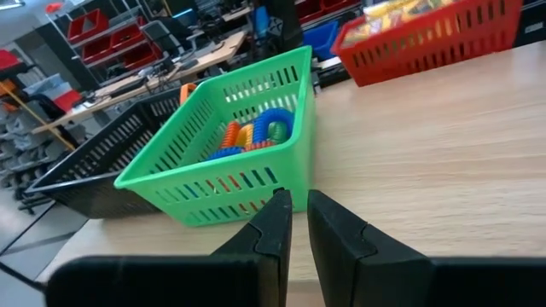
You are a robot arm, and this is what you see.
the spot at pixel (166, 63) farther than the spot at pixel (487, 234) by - 195.1 cm
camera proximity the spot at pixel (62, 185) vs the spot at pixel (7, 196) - The spot at pixel (62, 185)
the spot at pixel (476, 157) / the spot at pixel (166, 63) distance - 224.2 cm
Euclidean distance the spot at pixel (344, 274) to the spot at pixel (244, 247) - 2.5 cm
